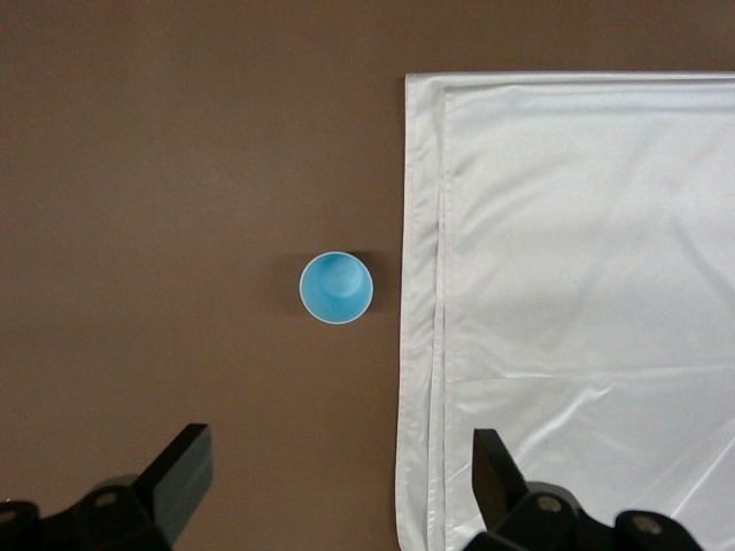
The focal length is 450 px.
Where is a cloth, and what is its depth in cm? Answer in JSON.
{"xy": [567, 295], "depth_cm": 54.7}
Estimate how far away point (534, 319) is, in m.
0.55
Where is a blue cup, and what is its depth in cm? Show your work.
Location: (335, 287)
Endpoints: (300, 287), (372, 287)
Span in pixels = 372 - 300 = 72 px
Real span ≈ 8.4 cm
Depth = focal length × real span / span in pixels = 450 × 8.4 / 72 = 52.5 cm
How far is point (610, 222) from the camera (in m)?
0.53
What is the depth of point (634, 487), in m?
0.59
